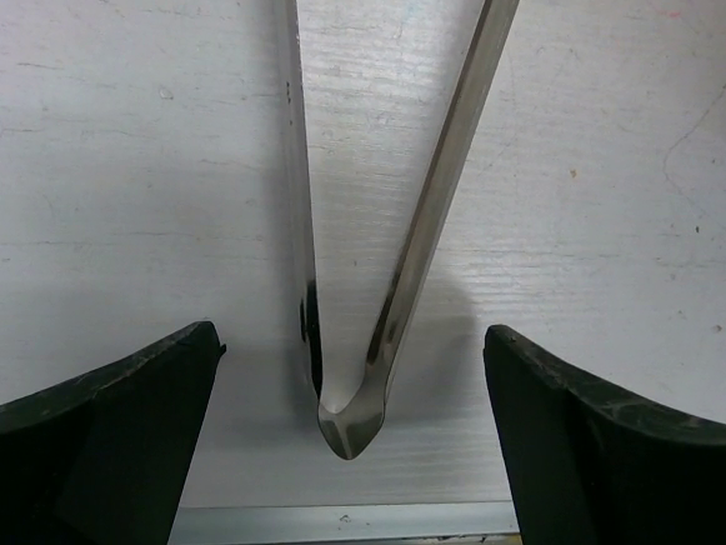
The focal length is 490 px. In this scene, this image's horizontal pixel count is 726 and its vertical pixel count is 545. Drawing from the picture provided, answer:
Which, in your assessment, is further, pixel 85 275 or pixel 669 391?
pixel 669 391

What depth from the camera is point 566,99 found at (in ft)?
0.488

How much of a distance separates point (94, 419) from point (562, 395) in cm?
8.4

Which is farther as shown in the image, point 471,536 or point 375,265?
point 471,536

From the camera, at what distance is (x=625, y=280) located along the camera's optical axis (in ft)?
0.539

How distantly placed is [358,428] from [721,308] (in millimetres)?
135

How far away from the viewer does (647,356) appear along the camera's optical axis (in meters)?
0.172

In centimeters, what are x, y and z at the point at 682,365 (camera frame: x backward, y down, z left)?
(-17.5, 3.4, -11.6)

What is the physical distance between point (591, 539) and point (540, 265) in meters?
0.096

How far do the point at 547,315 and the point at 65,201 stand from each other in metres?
0.153

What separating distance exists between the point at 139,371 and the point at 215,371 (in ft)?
0.166

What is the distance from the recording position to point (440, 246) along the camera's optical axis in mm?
155

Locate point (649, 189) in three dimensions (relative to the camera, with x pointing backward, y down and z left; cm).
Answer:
(-15.8, -2.7, -9.3)

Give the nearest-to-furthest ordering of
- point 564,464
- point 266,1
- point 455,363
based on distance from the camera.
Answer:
point 564,464, point 266,1, point 455,363

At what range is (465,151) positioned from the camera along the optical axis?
0.149m

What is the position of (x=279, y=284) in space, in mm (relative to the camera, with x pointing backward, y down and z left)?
(-152, 4, 26)

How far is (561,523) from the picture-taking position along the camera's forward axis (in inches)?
3.52

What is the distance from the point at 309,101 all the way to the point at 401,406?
102 millimetres

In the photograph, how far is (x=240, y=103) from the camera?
0.139 metres

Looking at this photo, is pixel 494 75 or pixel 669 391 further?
pixel 669 391

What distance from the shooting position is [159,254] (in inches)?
5.73

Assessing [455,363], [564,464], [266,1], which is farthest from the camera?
[455,363]

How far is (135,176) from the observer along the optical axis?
0.140 metres
